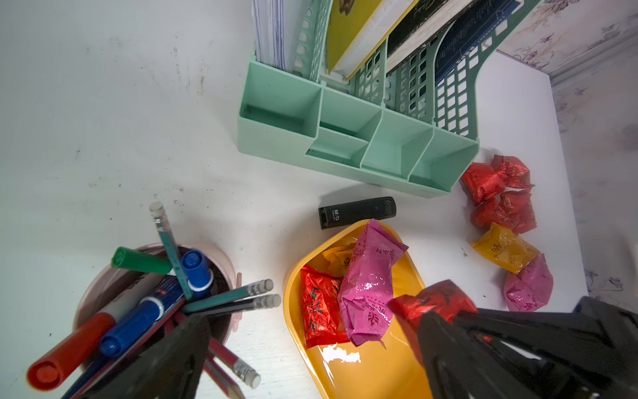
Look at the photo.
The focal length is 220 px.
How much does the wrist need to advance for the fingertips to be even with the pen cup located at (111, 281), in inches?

2.3 in

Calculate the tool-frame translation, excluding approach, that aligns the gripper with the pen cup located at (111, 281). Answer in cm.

left: 15.0 cm, down: 3.8 cm

